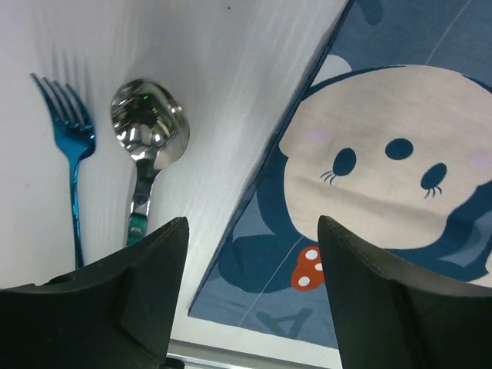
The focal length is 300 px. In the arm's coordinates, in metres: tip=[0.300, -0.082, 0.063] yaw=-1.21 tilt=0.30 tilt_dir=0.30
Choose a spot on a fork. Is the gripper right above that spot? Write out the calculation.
Fork: at (71, 117)
Where the gripper would land: (251, 177)
Offset right in the picture: about -0.100 m
Offset up in the picture: about 0.040 m
Picture right, in the arm's axes = (cos(yaw), sin(yaw)) = (cos(-1.21), sin(-1.21)) = (0.353, -0.936)
Picture up, in the arm's axes = (-sin(yaw), cos(yaw)) = (0.936, 0.353)
Move = offset right * picture right + offset up * picture up = -0.100 * (0.353, -0.936) + 0.040 * (0.936, 0.353) = (0.002, 0.108) m
New position = tip + move = (0.300, -0.082) + (0.002, 0.108) = (0.302, 0.026) m
Distance to move = sqrt(0.002^2 + 0.108^2) = 0.108 m
Lined up (within 0.02 m)? 0.108 >= 0.02, so no
